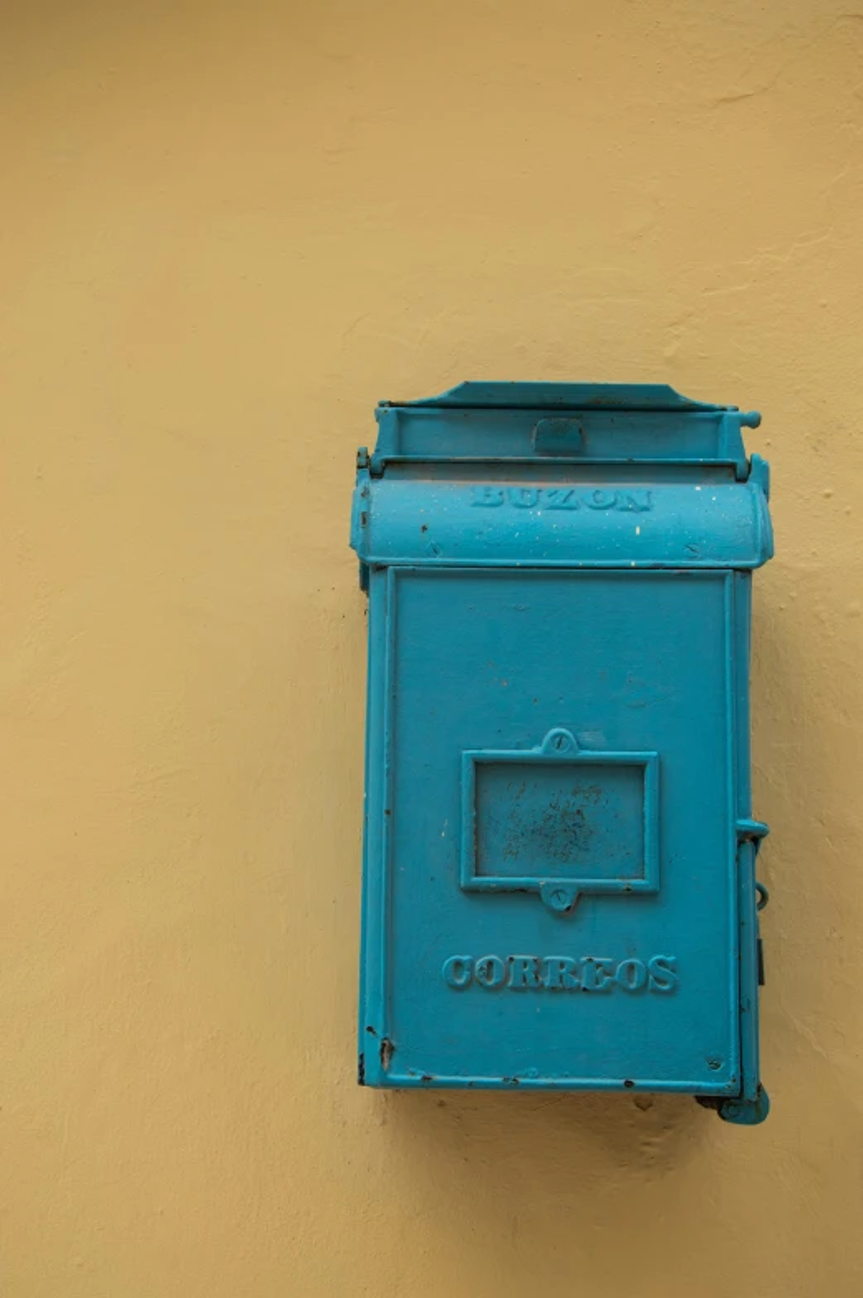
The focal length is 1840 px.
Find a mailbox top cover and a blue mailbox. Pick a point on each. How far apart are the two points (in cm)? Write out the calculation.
Mailbox top cover: pixel (560, 479), depth ≈ 132.1 cm
Blue mailbox: pixel (560, 745), depth ≈ 125.2 cm
Difference in the image plane ≈ 18.8 cm
Depth difference = 132.1 - 125.2 = 6.9 cm
Total distance = √(difference in the image plane² + depth difference²) = √(18.8² + 6.9²) = 20.0 cm
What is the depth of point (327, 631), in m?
1.44
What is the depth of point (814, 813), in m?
1.41
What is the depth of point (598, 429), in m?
1.35
